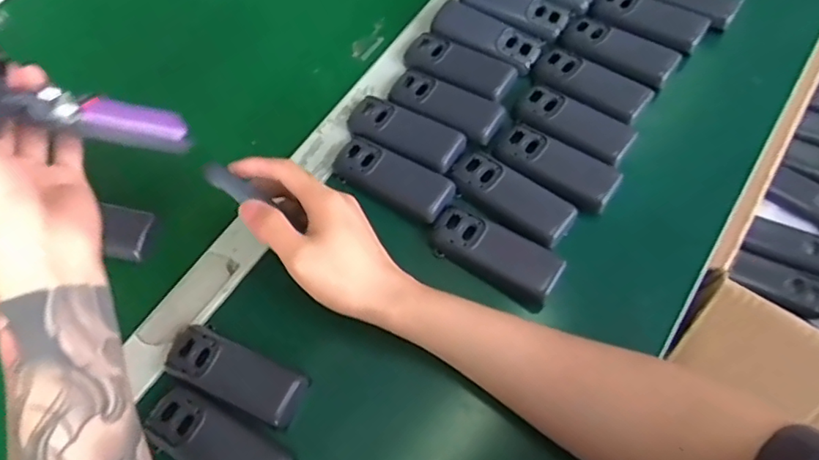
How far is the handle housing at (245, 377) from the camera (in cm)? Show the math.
Edge pixels: (173, 342), (298, 405)
Real size ~ 10.2 cm
Apparent size = sqrt((298 - 173)**2 + (405 - 342)**2) = 140 px
Focal length ~ 560 px
Distance from the camera = focal length * real size / apparent size = 560 * 10.2 / 140 = 40.8 cm
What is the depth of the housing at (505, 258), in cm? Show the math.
Edge pixels: (435, 223), (552, 288)
Real size ~ 10.6 cm
Apparent size = sqrt((552 - 435)**2 + (288 - 223)**2) = 134 px
Distance from the camera = focal length * real size / apparent size = 560 * 10.6 / 134 = 44.3 cm
